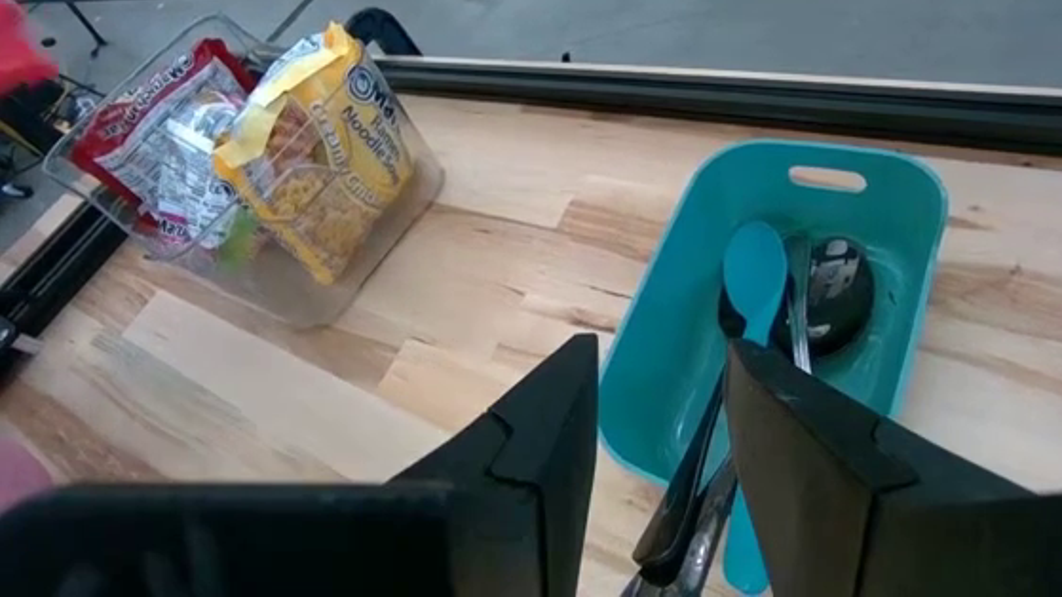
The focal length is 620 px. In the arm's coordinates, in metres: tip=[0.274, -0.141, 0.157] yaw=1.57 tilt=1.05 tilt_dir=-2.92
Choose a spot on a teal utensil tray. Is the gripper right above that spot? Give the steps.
Teal utensil tray: at (891, 198)
Going straight down, the gripper lands at: (795, 556)
Error right in the image: about 0.068 m
Error up in the image: about 0.128 m
Image right, in the arm's axes = (cos(yaw), sin(yaw)) = (cos(1.57), sin(1.57)) = (0.001, 1.000)
Image up, in the arm's axes = (-sin(yaw), cos(yaw)) = (-1.000, 0.001)
Move = error right * image right + error up * image up = 0.068 * (0.001, 1.000) + 0.128 * (-1.000, 0.001) = (-0.128, 0.068) m
Goal = tip + move = (0.274, -0.141) + (-0.128, 0.068) = (0.146, -0.073) m
Distance to move = sqrt((-0.128)^2 + 0.068^2) = 0.145 m
Lined up (within 0.02 m)? 0.145 >= 0.02, so no
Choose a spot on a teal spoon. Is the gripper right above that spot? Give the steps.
Teal spoon: at (753, 284)
Going straight down, the gripper lands at: (795, 556)
Error right in the image: about 0.003 m
Error up in the image: about 0.111 m
Image right, in the arm's axes = (cos(yaw), sin(yaw)) = (cos(1.57), sin(1.57)) = (0.001, 1.000)
Image up, in the arm's axes = (-sin(yaw), cos(yaw)) = (-1.000, 0.001)
Move = error right * image right + error up * image up = 0.003 * (0.001, 1.000) + 0.111 * (-1.000, 0.001) = (-0.111, 0.003) m
Goal = tip + move = (0.274, -0.141) + (-0.111, 0.003) = (0.163, -0.138) m
Distance to move = sqrt((-0.111)^2 + 0.003^2) = 0.111 m
Lined up (within 0.02 m)? 0.111 >= 0.02, so no
